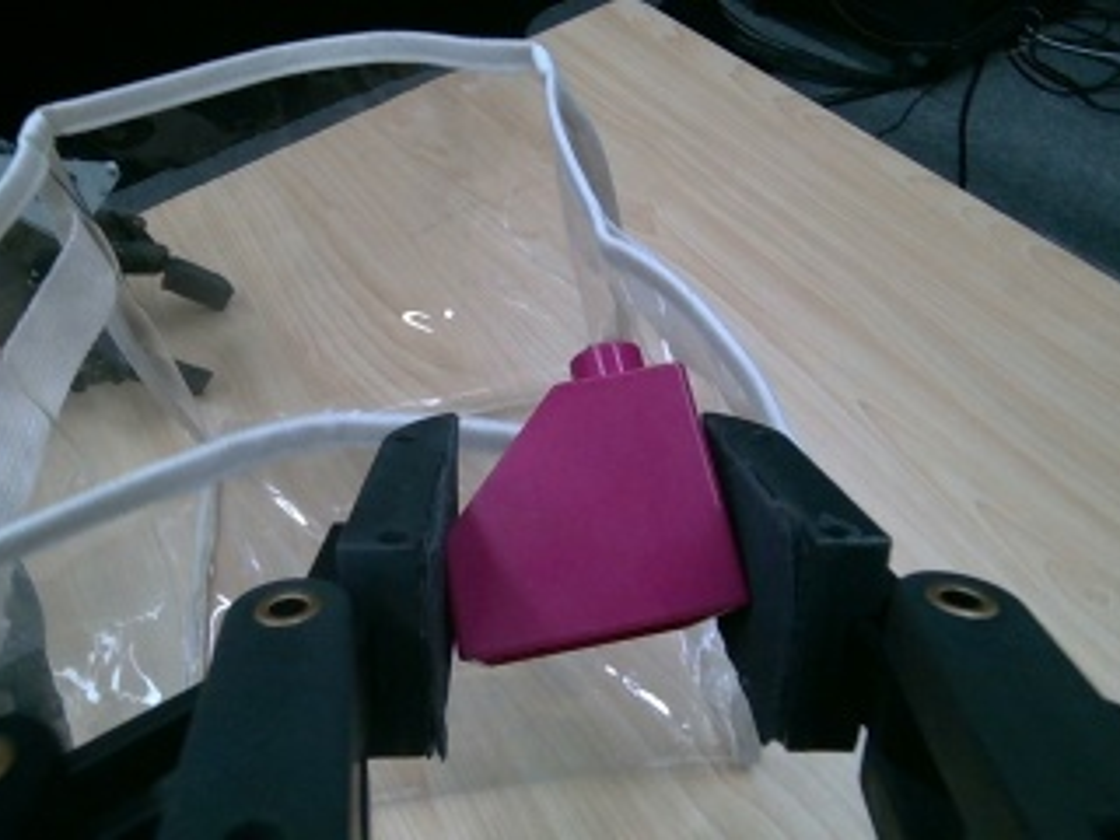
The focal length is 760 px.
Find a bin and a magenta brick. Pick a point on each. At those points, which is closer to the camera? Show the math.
Bin: pixel (40, 351), depth ~ 26.9 cm
Magenta brick: pixel (600, 516), depth ~ 8.9 cm
Depths: 8.9 < 26.9
Closer: magenta brick
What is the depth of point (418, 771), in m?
0.32
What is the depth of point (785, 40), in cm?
172.7
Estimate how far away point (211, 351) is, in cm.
46.7
